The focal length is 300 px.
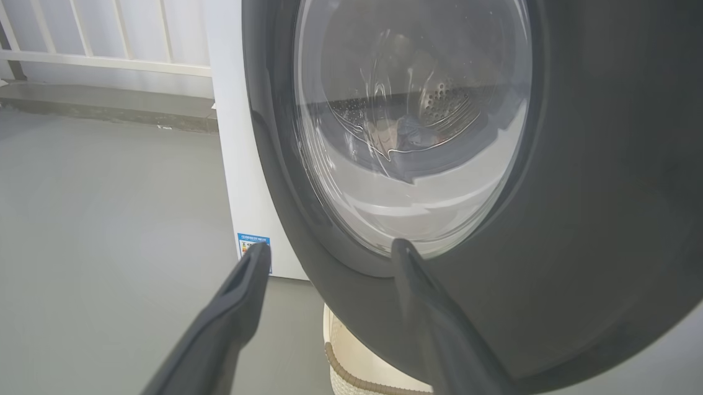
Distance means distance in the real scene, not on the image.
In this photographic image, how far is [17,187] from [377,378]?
3.899 feet

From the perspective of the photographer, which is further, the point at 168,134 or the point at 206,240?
the point at 168,134

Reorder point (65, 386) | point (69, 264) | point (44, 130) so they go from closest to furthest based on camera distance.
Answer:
point (65, 386) < point (69, 264) < point (44, 130)

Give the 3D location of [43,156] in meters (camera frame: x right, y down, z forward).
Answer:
(-1.121, -0.152, 1.029)

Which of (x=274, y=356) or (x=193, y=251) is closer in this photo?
(x=274, y=356)

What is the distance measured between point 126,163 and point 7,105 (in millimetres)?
912

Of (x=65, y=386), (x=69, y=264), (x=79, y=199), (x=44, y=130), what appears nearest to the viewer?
(x=65, y=386)

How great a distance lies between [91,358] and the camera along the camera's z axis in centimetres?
48.5

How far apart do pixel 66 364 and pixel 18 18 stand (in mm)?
1721

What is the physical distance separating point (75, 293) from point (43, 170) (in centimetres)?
65.5

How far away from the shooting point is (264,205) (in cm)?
56.8

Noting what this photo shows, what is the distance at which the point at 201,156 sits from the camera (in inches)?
45.91

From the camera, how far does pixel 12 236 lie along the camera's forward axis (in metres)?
0.69

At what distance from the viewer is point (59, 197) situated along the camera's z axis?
2.775 feet

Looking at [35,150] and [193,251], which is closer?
[193,251]

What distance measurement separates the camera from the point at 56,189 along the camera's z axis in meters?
0.87

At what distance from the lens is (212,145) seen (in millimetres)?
1269

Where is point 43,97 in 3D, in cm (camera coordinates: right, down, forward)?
(-142.0, -46.8, 131.2)

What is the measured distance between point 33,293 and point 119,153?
68.9cm

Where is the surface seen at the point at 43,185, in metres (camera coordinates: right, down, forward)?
(-0.969, -0.041, 0.886)

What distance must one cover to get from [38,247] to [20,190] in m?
0.33

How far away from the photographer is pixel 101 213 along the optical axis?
810 mm

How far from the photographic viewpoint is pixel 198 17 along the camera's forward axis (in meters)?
1.24
